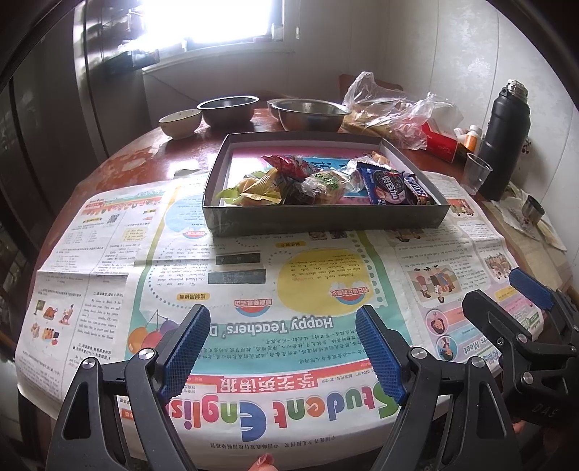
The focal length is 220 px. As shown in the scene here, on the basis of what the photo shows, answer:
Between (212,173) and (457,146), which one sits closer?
(212,173)

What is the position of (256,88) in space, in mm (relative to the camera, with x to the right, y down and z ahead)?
(-174, -962, 1094)

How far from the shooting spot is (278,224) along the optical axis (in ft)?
0.754

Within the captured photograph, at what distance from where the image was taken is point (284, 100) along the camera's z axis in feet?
1.496

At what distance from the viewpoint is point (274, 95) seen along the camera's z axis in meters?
1.147

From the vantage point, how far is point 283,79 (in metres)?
1.079

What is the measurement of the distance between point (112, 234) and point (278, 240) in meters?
0.229

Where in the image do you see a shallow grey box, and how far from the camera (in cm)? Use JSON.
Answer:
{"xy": [325, 215], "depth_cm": 22.4}

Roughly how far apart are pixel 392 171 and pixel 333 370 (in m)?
0.244

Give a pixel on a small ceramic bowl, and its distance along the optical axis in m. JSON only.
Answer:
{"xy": [179, 124], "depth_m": 0.423}

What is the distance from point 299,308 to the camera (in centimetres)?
18.2

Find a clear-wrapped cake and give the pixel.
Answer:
[325, 185]

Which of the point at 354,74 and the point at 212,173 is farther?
the point at 354,74

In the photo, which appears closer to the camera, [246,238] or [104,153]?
[246,238]

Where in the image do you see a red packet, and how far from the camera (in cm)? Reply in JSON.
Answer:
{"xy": [290, 164], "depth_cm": 22.5}

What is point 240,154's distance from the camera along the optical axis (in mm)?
355

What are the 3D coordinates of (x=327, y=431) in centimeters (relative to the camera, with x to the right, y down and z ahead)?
(2.9, 12.6, 11.3)

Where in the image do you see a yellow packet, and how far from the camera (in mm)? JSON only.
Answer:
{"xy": [261, 186], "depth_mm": 215}

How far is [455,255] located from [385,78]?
4.868 feet

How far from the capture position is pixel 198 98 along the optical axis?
3.467 ft

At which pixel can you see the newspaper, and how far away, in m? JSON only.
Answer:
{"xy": [253, 275], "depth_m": 0.203}

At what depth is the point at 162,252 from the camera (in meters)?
0.217

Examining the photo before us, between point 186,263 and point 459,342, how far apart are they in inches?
11.04
